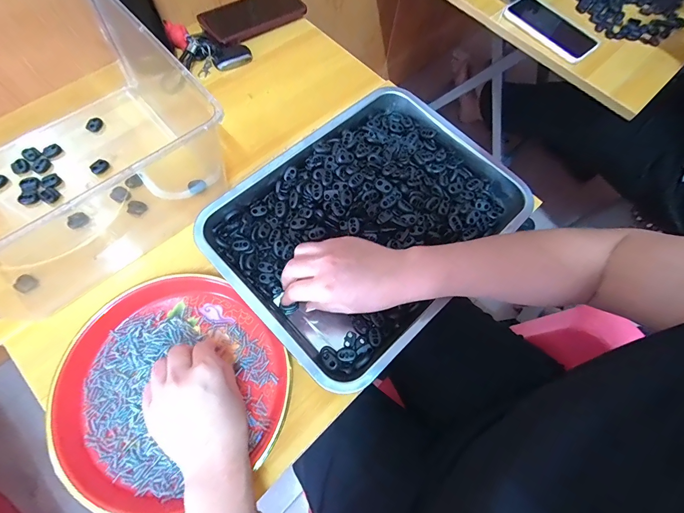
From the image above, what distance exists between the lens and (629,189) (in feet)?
2.977

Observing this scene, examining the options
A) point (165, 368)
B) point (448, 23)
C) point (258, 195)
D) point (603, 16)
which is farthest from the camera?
point (448, 23)

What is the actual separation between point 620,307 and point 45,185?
2.243 feet

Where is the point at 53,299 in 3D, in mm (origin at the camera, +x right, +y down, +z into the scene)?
(-340, 50, 401)

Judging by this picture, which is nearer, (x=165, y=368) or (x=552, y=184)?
(x=165, y=368)

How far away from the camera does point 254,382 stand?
1.178 feet

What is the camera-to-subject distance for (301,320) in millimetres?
403

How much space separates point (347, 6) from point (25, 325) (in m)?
0.953

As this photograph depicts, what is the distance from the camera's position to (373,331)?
37.9cm

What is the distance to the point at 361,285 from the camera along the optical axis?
31.0 cm

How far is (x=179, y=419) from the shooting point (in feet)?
0.904

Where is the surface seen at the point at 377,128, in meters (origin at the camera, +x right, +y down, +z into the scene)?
(0.051, -0.182, 0.482)

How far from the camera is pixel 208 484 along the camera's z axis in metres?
0.259

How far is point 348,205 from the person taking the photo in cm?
39.6

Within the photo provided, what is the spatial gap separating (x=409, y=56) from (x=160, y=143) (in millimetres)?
1290

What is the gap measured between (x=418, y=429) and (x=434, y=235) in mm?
253

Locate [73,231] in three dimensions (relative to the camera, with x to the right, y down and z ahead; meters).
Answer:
(-0.334, -0.031, 0.424)

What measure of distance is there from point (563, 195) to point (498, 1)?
0.856 m

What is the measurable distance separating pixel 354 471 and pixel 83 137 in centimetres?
58.6

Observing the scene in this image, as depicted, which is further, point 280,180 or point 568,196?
point 568,196

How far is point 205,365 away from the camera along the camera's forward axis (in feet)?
0.956

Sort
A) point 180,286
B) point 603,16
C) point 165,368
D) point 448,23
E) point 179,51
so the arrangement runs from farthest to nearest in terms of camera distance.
point 448,23 → point 603,16 → point 179,51 → point 180,286 → point 165,368

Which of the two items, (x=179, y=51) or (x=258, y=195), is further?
(x=179, y=51)
